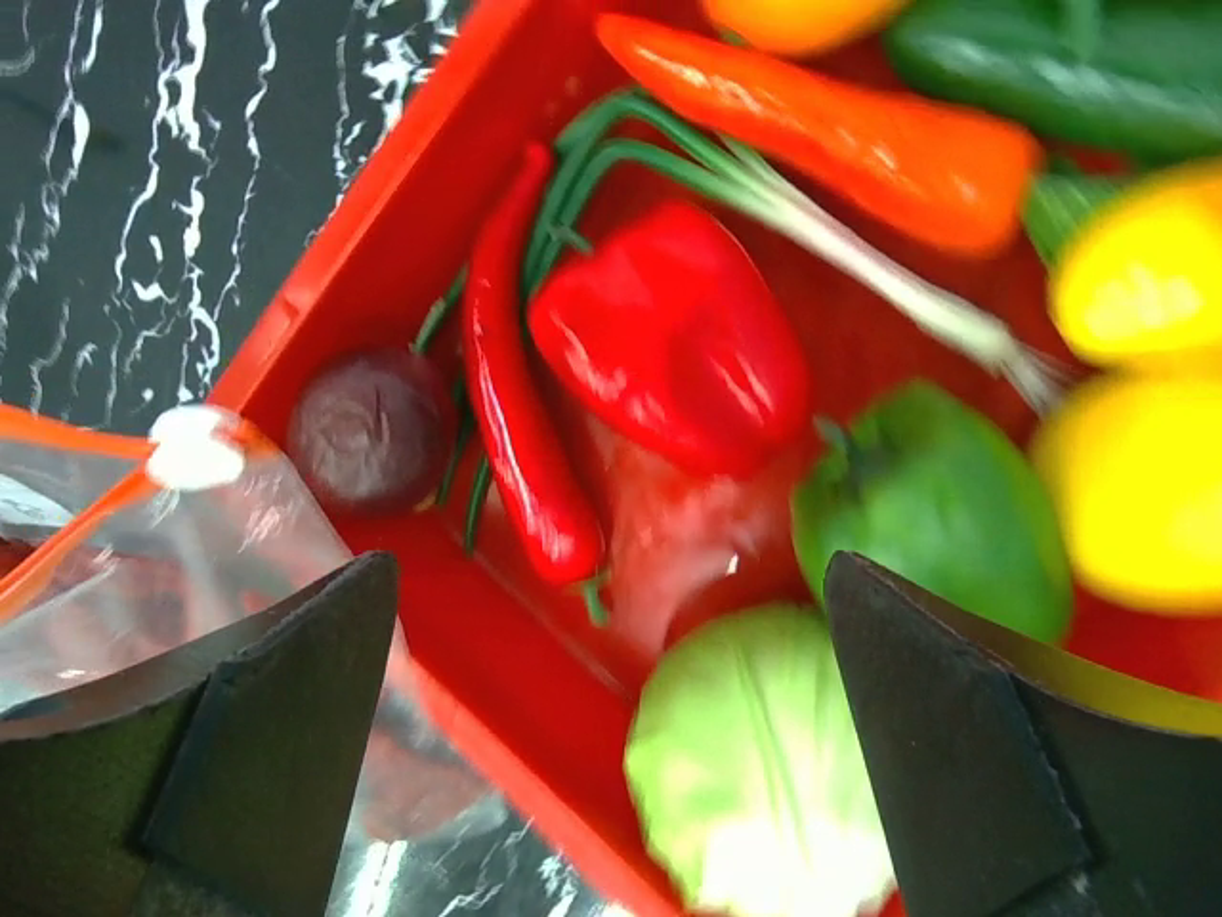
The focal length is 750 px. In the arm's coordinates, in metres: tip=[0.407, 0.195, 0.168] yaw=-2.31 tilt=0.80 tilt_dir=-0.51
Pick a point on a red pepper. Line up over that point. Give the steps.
Red pepper: pixel (663, 329)
Where the gripper would land: (702, 480)
Gap right in the image ≈ -0.004 m
Gap up in the image ≈ 0.053 m
Image right, in the arm's axes = (cos(yaw), sin(yaw)) = (cos(-2.31), sin(-2.31)) = (-0.674, -0.739)
Image up, in the arm's axes = (-sin(yaw), cos(yaw)) = (0.739, -0.674)
Move = gap right × image right + gap up × image up = -0.004 × (-0.674, -0.739) + 0.053 × (0.739, -0.674) = (0.042, -0.033) m
Target = tip + move = (0.407, 0.195) + (0.042, -0.033) = (0.449, 0.162) m
Distance to move = √(0.042² + (-0.033)²) = 0.053 m
Already lined up (within 0.02 m)? 0.053 ≥ 0.02, so no
